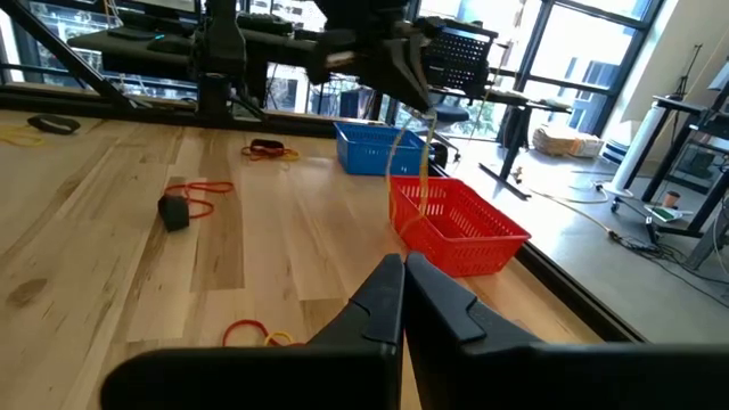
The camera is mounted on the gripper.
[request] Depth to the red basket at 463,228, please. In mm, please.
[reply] Around 481 mm.
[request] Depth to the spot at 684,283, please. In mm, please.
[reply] Around 2289 mm.
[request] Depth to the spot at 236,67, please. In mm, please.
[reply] Around 632 mm.
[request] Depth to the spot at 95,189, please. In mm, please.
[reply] Around 415 mm.
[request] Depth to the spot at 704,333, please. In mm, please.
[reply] Around 1845 mm.
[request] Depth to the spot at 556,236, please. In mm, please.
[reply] Around 2550 mm.
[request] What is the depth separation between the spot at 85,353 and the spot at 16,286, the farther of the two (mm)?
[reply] Around 37 mm.
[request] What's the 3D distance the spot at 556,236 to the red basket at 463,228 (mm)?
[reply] Around 2378 mm.
